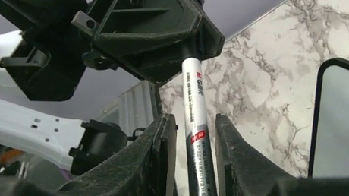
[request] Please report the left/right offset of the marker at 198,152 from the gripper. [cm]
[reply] 0.2 to the right
